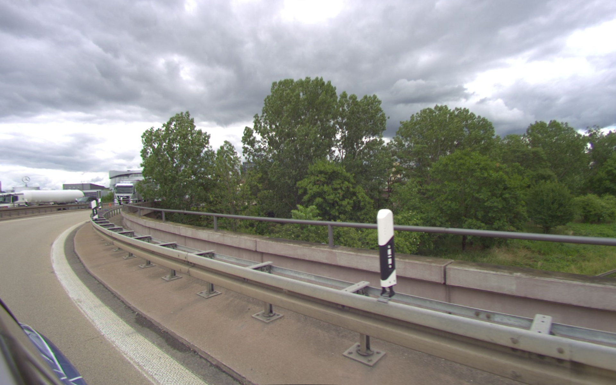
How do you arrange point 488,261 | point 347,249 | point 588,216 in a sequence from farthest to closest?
point 588,216 → point 488,261 → point 347,249

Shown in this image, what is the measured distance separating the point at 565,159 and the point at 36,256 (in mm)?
86773

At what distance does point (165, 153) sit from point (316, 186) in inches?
852

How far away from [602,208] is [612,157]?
26919 mm

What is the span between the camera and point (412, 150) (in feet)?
174

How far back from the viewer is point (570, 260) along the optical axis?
120ft

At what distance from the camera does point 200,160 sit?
39666mm

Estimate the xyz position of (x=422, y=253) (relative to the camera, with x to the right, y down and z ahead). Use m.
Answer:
(14.06, 7.06, 37.63)

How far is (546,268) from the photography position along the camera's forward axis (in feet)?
113

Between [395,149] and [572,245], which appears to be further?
[395,149]

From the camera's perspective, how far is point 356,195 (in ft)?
116

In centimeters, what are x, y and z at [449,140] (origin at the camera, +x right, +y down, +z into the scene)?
(2534, -863, 5560)

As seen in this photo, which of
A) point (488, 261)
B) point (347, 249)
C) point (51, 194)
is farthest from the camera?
point (51, 194)

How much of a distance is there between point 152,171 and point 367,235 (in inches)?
992

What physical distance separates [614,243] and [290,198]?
44702 millimetres

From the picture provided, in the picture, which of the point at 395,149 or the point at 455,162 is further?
the point at 395,149

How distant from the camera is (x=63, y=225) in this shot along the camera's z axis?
1643 cm

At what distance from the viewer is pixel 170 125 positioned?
4075cm

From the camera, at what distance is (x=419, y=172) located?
55.2 metres

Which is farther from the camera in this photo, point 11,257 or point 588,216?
point 588,216

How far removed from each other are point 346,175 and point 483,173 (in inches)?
537

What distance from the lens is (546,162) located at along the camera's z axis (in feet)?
218

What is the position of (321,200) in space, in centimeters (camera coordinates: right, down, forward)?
(190, 86, 3254)
